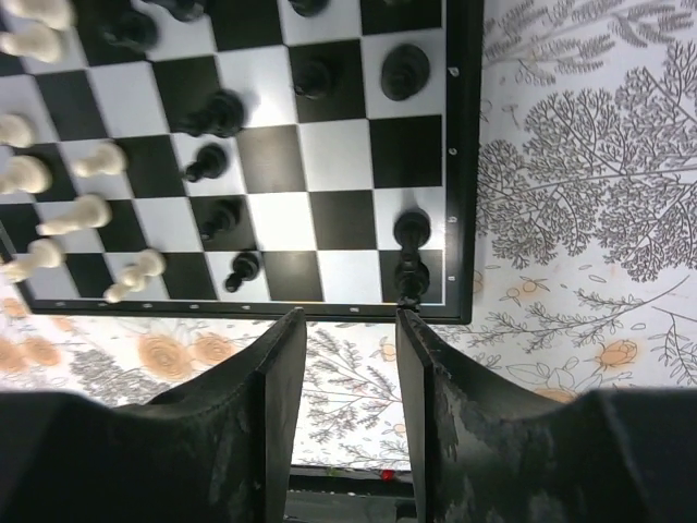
To back the gripper away from the small black pawn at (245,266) along the image's horizontal axis, should it move left or right?
Answer: right
In which horizontal direction in the image should the gripper be moved to increase its clearance from the board at (320,179)?
Answer: right
Determine whether the board at (320,179) is down or up from the small black pawn in the image.
Answer: up
